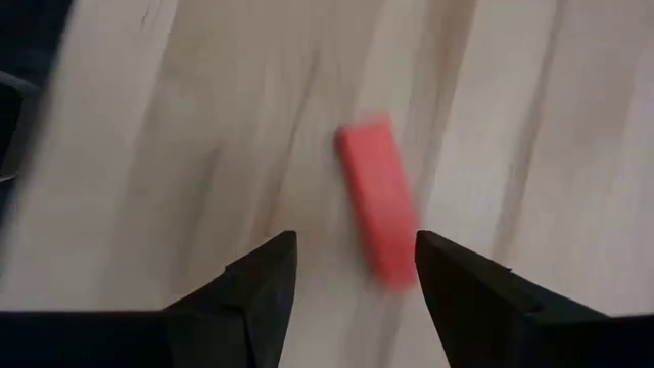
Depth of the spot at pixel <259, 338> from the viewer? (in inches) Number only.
2.5
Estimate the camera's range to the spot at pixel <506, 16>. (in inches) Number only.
6.7
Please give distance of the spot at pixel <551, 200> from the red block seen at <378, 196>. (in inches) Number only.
3.8
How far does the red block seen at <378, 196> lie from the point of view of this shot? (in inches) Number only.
5.8
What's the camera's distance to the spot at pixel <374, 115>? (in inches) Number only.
6.4
